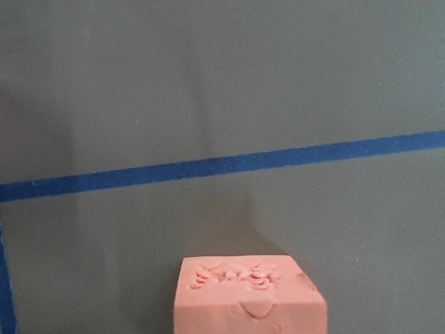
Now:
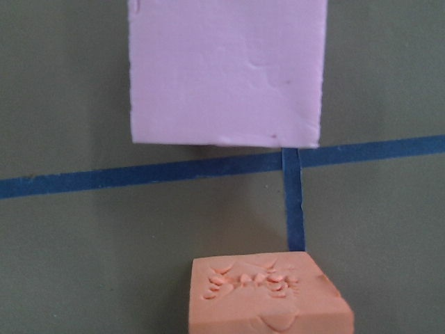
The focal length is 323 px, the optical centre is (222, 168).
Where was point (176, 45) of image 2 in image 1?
out of view
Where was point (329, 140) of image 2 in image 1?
[21, 176]
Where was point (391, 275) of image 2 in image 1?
[101, 308]
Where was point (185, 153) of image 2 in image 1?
out of view
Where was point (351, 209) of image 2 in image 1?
[51, 241]
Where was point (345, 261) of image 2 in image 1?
[51, 294]
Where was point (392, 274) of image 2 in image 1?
[102, 307]
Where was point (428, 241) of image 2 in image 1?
[136, 273]
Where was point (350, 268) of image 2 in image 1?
[57, 301]
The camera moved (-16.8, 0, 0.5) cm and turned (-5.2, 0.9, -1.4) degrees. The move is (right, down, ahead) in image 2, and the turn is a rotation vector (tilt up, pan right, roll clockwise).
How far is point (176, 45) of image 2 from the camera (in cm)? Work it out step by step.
Same point in image 1: out of view, so can't triangulate
Estimated depth ≈ 10.0 cm
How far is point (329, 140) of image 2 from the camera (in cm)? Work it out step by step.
Same point in image 1: (21, 176)
Lens distortion: small
Without the rotation = (21, 176) rotated by (5.2, -0.9, 1.4) degrees = (14, 142)
Disparity in x = 14 - 329 = -315 px
Pixels from centre = 14 - 222 = -208 px
Depth = (focal length * move right - pixels from centre * move ahead) / disparity = (323 * (-16.8) - (-208) * 0.5) / (-315) = (-5426.4 - (-104)) / (-315) = -5322.4 / (-315) = 16.9 cm
